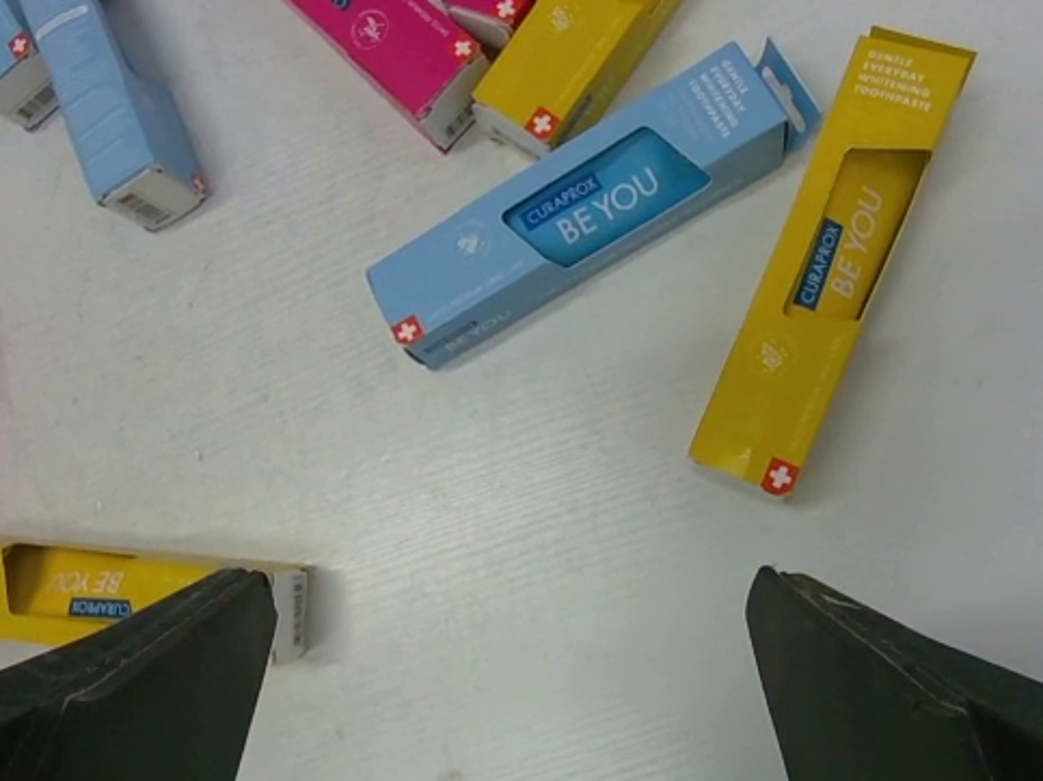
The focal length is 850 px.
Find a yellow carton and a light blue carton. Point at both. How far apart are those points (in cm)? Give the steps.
Yellow carton: pixel (901, 87), depth ≈ 27.6 cm
Light blue carton: pixel (720, 126), depth ≈ 29.2 cm
Gap in the image plane ≈ 5.7 cm
Depth gap = 29.2 - 27.6 = 1.6 cm
Total distance = sqrt(gap in the image plane^2 + depth gap^2) = sqrt(5.7^2 + 1.6^2) = 5.9 cm
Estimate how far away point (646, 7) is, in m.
0.312
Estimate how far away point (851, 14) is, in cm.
31.9
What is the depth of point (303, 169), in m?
0.369
